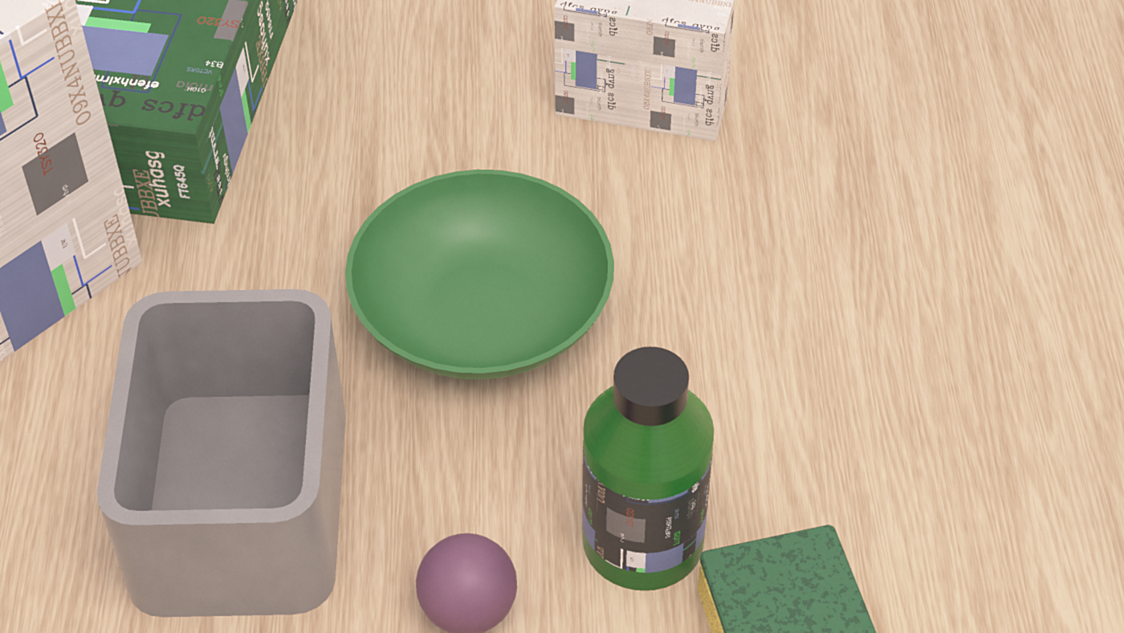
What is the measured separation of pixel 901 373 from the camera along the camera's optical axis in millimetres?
928

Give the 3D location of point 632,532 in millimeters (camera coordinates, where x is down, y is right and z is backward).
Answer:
(90, 29, -818)

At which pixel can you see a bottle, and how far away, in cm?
(646, 473), 78.8 cm

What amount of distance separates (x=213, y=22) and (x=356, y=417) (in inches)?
8.76

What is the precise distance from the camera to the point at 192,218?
0.988m

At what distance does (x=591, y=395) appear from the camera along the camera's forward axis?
92.0 cm

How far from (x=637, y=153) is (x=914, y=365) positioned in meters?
0.190

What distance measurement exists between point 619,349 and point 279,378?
161 millimetres

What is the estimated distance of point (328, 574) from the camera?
84.2 cm

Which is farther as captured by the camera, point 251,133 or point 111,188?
point 251,133

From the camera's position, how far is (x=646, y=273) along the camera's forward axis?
38.10 inches

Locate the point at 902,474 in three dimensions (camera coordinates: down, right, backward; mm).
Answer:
(71, 154, -891)

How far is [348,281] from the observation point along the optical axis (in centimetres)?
92.3

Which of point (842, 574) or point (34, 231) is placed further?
point (34, 231)

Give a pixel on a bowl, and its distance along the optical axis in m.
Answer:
(479, 273), 0.963 m

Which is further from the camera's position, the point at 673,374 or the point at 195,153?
the point at 195,153

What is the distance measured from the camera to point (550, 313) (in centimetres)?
94.6

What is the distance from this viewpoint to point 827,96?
1.046 meters

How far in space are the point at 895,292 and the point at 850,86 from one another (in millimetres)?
144
